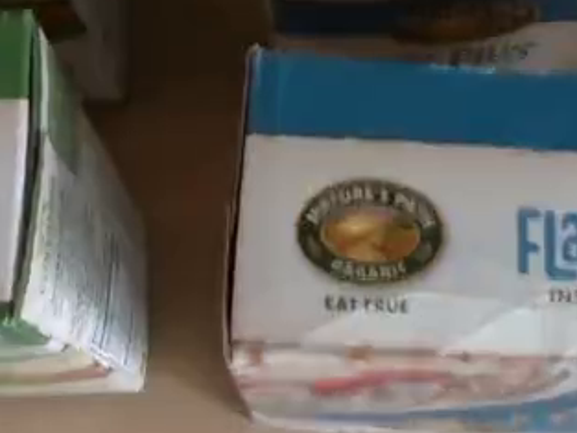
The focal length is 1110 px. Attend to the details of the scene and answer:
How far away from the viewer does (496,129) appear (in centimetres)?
22.5

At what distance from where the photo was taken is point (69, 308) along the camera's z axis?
10.35 inches

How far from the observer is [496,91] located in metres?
0.228

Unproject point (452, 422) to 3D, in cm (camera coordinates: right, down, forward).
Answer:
(4.8, 6.1, 32.5)

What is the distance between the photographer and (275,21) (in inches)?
13.86

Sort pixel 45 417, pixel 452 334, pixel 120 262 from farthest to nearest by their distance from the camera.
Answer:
pixel 45 417 > pixel 120 262 > pixel 452 334

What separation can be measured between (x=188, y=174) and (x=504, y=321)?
230mm

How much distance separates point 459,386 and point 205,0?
235 mm

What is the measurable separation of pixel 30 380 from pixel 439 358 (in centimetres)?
15.2

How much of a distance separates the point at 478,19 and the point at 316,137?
154 mm

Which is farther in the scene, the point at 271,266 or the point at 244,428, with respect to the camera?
the point at 244,428

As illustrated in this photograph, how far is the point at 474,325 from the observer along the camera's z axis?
0.214 meters

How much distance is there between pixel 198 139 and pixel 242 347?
0.730ft

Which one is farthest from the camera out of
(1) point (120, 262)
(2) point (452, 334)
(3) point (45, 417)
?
(3) point (45, 417)

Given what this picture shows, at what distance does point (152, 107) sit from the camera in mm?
433

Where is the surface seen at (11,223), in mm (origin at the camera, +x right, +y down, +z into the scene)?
(-54, 1, 222)

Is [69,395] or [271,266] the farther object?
[69,395]

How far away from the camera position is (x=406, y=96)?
0.745 ft

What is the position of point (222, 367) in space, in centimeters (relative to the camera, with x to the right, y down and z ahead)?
(-2.5, 5.6, 41.6)

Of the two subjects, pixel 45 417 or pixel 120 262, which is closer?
pixel 120 262

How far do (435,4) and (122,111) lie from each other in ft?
0.470

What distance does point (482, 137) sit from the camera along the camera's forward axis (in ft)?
0.735

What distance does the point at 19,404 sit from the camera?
412mm
